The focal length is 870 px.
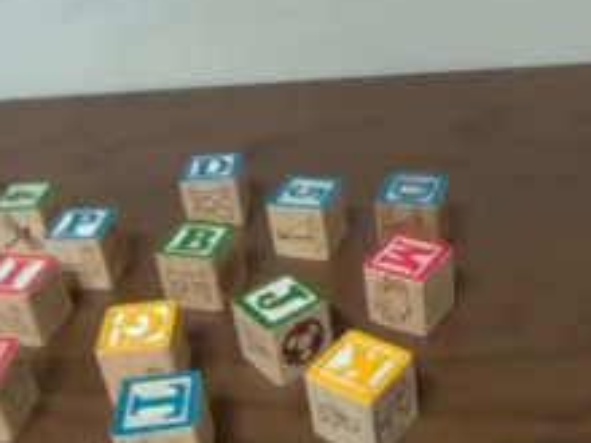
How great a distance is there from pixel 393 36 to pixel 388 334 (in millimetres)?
287

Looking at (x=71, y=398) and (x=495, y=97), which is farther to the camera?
(x=495, y=97)

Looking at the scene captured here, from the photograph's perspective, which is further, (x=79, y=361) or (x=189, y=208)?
(x=189, y=208)

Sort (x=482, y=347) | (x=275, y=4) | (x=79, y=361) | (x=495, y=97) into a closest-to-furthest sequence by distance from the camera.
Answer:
(x=482, y=347)
(x=79, y=361)
(x=495, y=97)
(x=275, y=4)

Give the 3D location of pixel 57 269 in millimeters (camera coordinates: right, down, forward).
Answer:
(-109, 22, 413)

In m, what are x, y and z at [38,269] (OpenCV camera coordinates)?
(-0.116, 0.022, 0.408)

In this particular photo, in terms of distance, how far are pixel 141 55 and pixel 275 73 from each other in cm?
9.9

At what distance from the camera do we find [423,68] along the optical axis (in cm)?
61.4

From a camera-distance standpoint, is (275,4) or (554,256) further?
(275,4)

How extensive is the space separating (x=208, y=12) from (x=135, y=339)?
0.325 m

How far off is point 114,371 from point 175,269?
0.066 meters

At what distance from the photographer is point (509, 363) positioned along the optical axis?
354mm

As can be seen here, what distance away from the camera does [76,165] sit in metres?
0.562

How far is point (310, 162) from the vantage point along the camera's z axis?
52.4 centimetres

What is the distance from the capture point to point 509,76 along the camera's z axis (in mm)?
593

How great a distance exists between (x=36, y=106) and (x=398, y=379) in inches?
17.03

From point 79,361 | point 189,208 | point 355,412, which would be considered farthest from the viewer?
point 189,208

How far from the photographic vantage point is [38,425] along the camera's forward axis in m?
0.365

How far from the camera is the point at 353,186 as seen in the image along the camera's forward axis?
49.5 cm

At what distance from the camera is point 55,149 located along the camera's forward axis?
0.590 meters

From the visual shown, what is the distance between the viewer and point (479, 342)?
0.368 metres

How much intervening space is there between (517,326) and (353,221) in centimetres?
11.8

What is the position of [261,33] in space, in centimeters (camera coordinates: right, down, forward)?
(-2.3, -13.3, 61.7)
